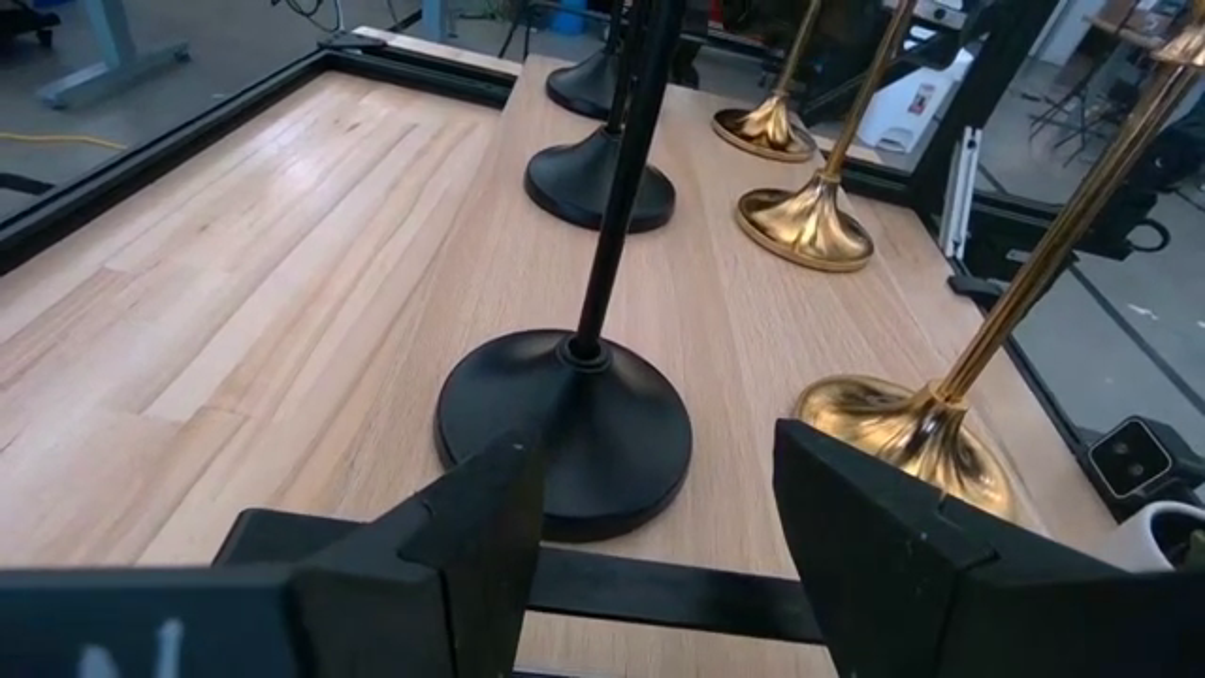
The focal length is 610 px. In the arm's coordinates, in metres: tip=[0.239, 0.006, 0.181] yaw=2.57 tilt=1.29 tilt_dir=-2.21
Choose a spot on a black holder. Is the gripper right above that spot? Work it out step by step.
Black holder: at (554, 379)
Where the gripper would land: below the image
Gap right in the image ≈ -0.018 m
Gap up in the image ≈ 0.049 m
Image right, in the arm's axes = (cos(yaw), sin(yaw)) = (cos(2.57), sin(2.57)) = (-0.841, 0.541)
Image up, in the arm's axes = (-sin(yaw), cos(yaw)) = (-0.541, -0.841)
Move = gap right × image right + gap up × image up = -0.018 × (-0.841, 0.541) + 0.049 × (-0.541, -0.841) = (-0.011, -0.051) m
New position = tip + move = (0.239, 0.006) + (-0.011, -0.051) = (0.228, -0.045) m
Length of the move = √((-0.011)² + (-0.051)²) = 0.052 m
Lined up (within 0.02 m)? 0.052 ≥ 0.02, so no
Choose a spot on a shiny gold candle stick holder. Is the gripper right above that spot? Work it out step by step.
Shiny gold candle stick holder: at (797, 223)
Where the gripper would land: below the image
Gap right in the image ≈ 0.083 m
Gap up in the image ≈ 0.178 m
Image right, in the arm's axes = (cos(yaw), sin(yaw)) = (cos(2.57), sin(2.57)) = (-0.841, 0.541)
Image up, in the arm's axes = (-sin(yaw), cos(yaw)) = (-0.541, -0.841)
Move = gap right × image right + gap up × image up = 0.083 × (-0.841, 0.541) + 0.178 × (-0.541, -0.841) = (-0.166, -0.105) m
New position = tip + move = (0.239, 0.006) + (-0.166, -0.105) = (0.073, -0.099) m
Length of the move = √((-0.166)² + (-0.105)²) = 0.196 m
Lined up (within 0.02 m)? 0.196 ≥ 0.02, so no
